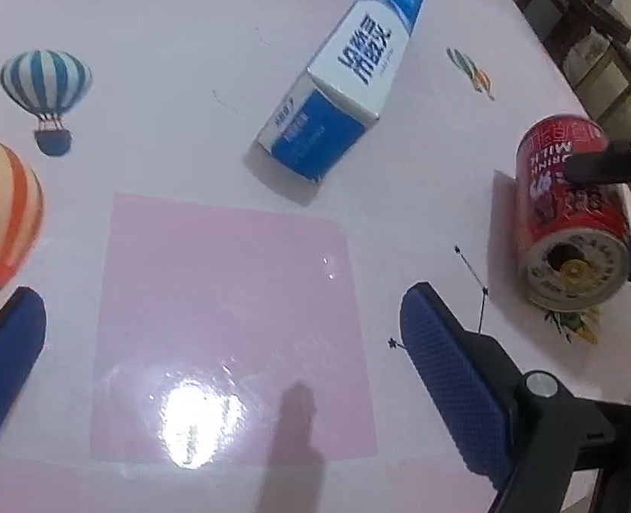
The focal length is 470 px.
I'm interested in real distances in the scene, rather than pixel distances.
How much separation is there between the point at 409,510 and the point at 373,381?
51mm

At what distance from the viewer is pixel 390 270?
19.2cm

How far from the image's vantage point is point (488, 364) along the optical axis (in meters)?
0.090

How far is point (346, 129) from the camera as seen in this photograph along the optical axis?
0.173 meters

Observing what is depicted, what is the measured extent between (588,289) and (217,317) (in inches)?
6.91

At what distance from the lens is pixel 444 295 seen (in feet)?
0.651

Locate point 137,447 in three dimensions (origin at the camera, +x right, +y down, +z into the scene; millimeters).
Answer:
(-48, 58, 121)

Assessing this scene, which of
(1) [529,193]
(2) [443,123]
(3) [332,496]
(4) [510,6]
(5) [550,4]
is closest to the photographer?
(3) [332,496]

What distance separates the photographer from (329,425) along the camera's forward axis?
0.150m

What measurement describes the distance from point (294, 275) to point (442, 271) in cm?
7.2

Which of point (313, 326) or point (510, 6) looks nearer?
point (313, 326)

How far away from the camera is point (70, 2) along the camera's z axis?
0.614 feet

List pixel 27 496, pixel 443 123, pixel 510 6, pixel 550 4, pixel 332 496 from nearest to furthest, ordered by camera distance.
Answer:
1. pixel 27 496
2. pixel 332 496
3. pixel 443 123
4. pixel 510 6
5. pixel 550 4

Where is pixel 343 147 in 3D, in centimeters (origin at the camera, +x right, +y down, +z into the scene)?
(1.2, -4.2, 18.0)

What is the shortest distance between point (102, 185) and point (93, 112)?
1.43 inches

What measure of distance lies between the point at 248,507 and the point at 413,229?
0.446 feet

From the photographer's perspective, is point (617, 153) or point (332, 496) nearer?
point (332, 496)

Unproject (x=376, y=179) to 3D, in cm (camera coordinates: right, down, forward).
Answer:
(2.9, -3.5, 21.5)

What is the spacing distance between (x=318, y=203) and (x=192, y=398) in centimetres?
9.6

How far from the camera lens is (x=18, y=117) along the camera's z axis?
0.484 feet

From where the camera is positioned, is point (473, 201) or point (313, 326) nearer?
point (313, 326)

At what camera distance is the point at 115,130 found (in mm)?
166

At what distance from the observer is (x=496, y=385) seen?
8.4 centimetres
